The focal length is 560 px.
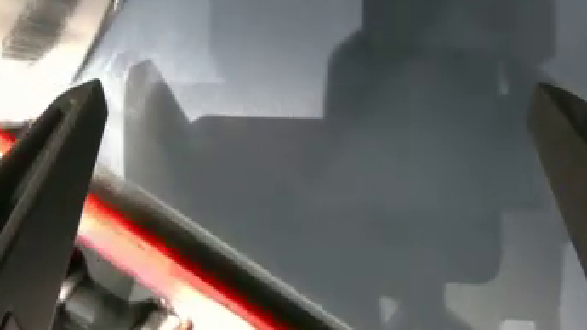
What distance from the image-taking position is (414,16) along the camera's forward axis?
0.491 feet

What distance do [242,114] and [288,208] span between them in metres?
0.028

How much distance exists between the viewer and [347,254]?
6.07 inches

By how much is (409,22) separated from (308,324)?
0.283 feet

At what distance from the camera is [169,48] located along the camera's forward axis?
154mm

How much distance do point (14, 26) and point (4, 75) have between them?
1.4cm

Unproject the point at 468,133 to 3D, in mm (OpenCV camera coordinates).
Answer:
(47, -9, 151)

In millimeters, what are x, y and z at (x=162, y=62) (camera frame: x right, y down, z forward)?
(-36, -29, 154)

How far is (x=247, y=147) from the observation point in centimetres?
15.4

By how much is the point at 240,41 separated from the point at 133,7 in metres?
0.032

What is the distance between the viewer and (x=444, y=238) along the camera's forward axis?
15.3 centimetres

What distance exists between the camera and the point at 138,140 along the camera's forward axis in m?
0.155

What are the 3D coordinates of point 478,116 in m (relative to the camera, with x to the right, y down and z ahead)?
(0.049, -0.013, 0.150)

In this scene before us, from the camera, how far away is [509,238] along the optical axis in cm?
15.2

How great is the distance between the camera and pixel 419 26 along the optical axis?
0.492 ft

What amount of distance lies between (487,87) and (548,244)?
0.044 metres

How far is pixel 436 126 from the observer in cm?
15.1

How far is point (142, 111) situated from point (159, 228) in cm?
3.3
